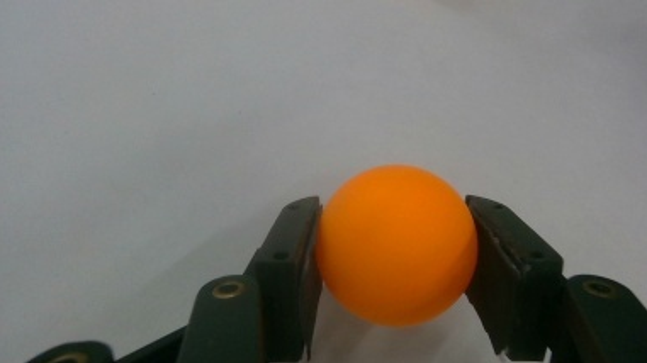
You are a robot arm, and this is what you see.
narrower than 0.02 metres, the orange ball located at column 398, row 231? -> No.
